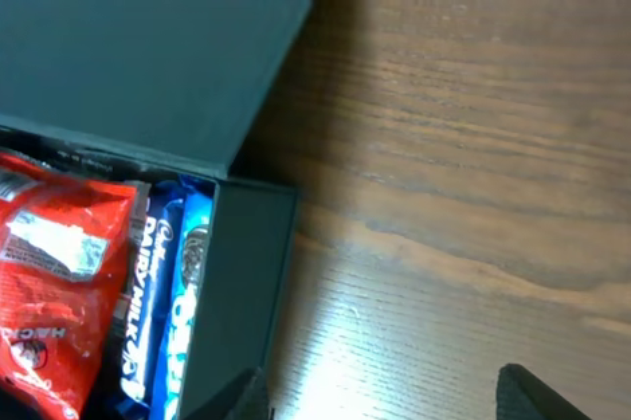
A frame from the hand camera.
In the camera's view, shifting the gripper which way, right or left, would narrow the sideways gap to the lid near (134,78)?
Left.
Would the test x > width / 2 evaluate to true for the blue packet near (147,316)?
No.
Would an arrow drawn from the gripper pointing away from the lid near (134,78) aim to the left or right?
Right.
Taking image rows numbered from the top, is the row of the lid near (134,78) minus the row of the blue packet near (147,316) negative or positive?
Negative.
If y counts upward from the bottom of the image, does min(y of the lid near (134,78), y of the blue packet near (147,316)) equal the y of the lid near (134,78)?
No.
